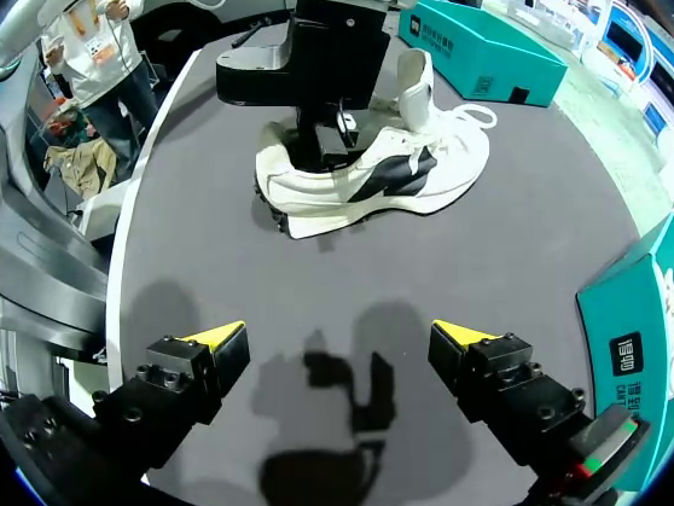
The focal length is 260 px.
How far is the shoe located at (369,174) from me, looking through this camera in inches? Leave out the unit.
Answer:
8.7
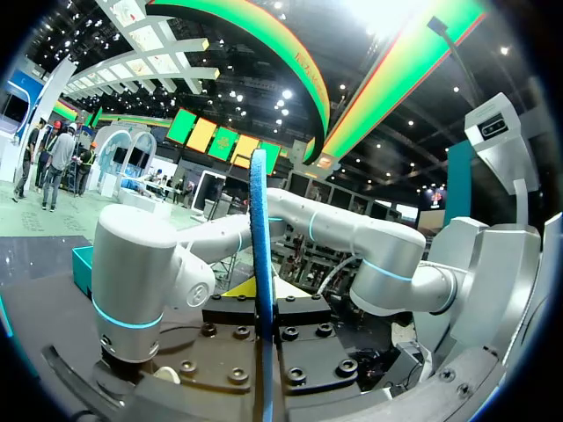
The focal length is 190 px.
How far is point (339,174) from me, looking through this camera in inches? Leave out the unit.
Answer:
279.9
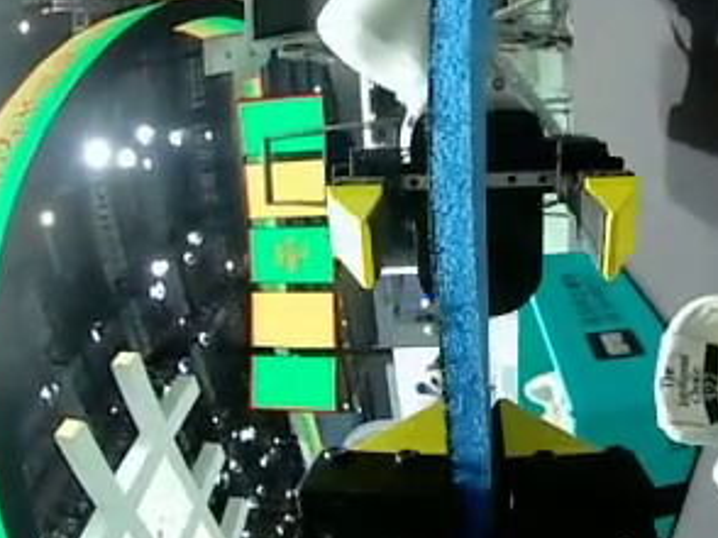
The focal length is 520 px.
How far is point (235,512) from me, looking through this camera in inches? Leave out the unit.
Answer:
288.2
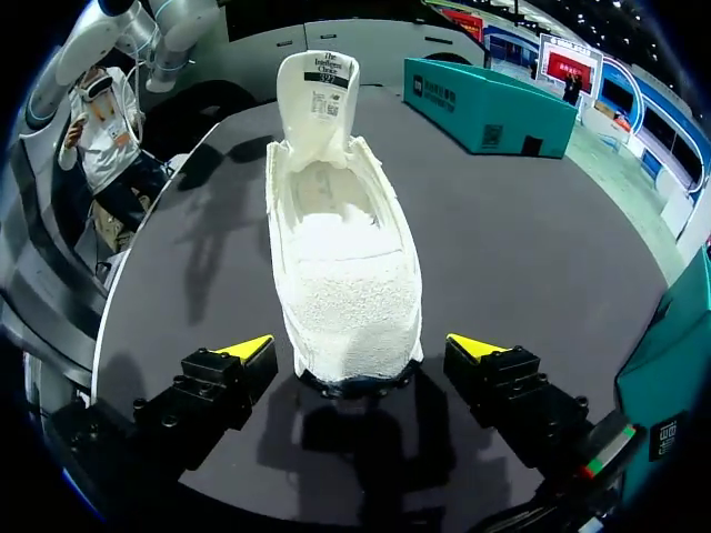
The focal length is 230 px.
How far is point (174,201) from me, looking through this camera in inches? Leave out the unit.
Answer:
13.1
